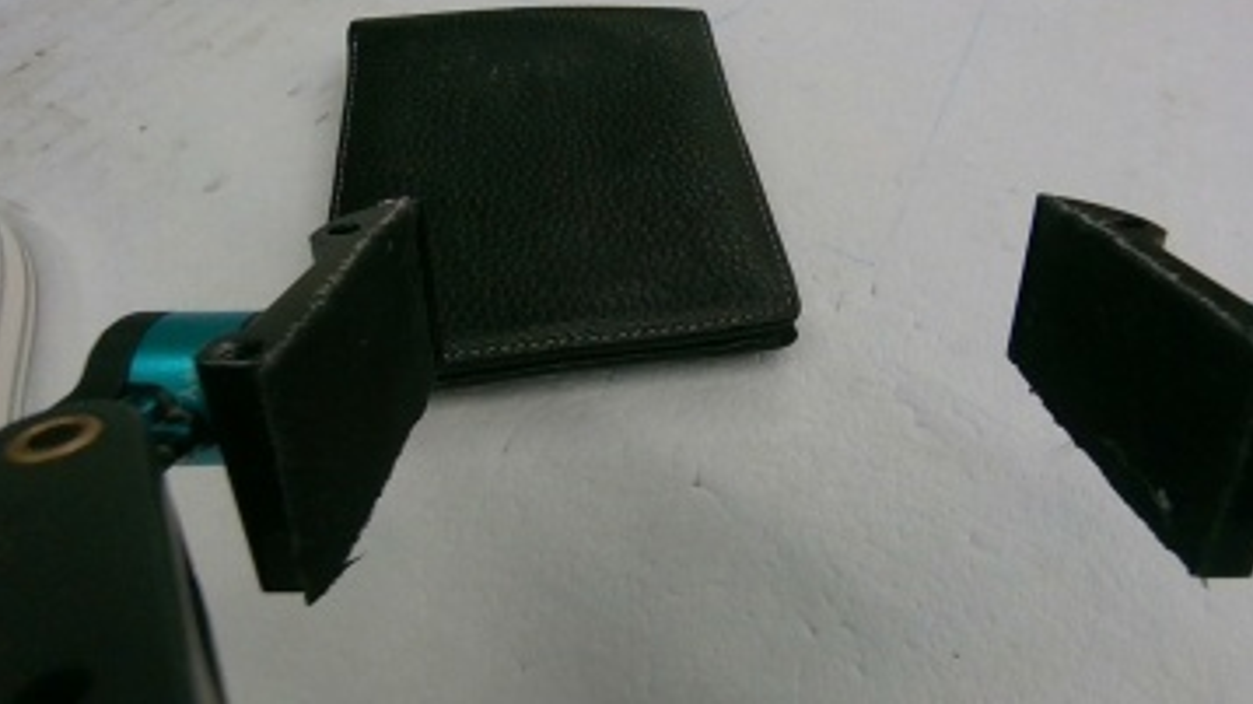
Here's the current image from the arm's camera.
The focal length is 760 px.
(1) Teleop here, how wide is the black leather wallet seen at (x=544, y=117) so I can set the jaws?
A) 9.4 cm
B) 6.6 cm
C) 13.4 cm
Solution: A
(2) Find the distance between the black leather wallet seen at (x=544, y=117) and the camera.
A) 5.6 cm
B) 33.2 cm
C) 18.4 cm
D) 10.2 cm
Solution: C
